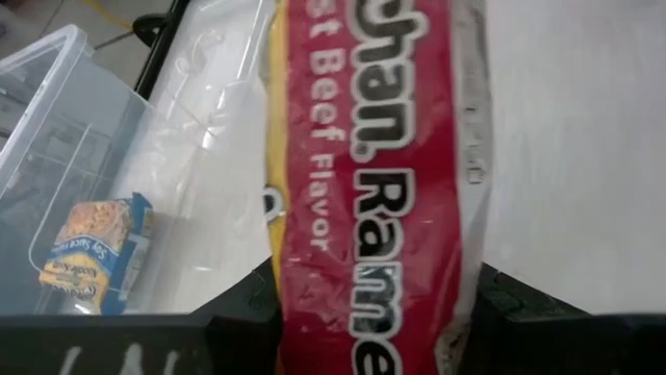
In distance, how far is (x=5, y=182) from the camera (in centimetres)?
21.2

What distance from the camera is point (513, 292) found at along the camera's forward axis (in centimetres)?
6.6

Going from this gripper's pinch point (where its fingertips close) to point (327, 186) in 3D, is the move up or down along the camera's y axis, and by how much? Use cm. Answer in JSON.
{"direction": "up", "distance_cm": 2.0}

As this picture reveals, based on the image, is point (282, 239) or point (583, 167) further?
point (583, 167)

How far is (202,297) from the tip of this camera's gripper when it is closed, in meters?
0.23

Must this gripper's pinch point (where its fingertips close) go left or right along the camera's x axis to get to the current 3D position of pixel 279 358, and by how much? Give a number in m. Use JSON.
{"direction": "left", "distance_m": 0.021}

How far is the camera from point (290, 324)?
63 millimetres

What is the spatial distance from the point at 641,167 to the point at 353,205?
21.2 centimetres

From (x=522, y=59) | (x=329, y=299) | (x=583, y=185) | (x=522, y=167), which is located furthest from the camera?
(x=522, y=59)

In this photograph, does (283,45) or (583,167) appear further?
(583,167)

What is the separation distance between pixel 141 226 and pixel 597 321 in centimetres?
35.9

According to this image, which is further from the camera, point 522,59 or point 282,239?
point 522,59

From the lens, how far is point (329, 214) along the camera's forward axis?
61 mm

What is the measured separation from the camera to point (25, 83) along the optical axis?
1.098 feet

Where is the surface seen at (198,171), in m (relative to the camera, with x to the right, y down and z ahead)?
(-0.150, -0.022, 0.366)

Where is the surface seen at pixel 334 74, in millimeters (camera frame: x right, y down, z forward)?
(0, -21, 61)

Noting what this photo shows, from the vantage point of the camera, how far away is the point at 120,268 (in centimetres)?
30.8

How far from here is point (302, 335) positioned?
6.2 cm

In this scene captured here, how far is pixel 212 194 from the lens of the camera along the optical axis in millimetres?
340

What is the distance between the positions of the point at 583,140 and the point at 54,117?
361mm

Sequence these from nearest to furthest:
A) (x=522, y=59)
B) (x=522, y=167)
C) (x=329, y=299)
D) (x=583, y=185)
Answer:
(x=329, y=299) < (x=583, y=185) < (x=522, y=167) < (x=522, y=59)

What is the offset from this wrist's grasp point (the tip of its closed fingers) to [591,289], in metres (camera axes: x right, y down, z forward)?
(0.124, 0.032, 0.065)

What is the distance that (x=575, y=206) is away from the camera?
0.634 ft

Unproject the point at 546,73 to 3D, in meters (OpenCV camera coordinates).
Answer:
(0.149, -0.083, 0.236)

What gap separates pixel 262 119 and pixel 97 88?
14.5cm

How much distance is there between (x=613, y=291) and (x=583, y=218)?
4.1 centimetres

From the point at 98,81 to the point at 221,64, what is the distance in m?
0.19
